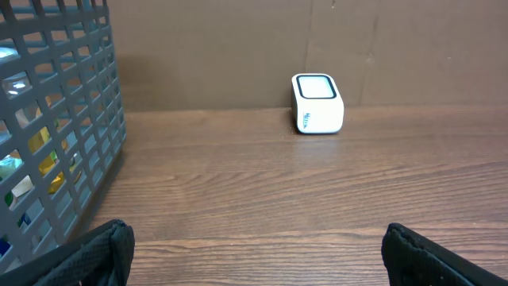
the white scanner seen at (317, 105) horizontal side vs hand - Right.
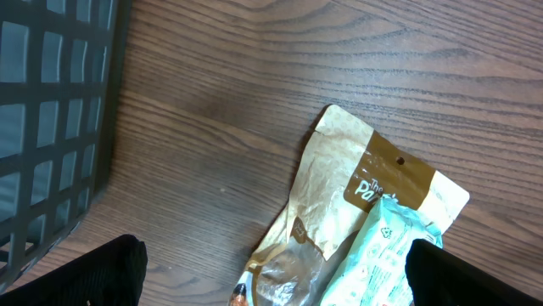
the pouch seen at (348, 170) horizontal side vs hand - Right.
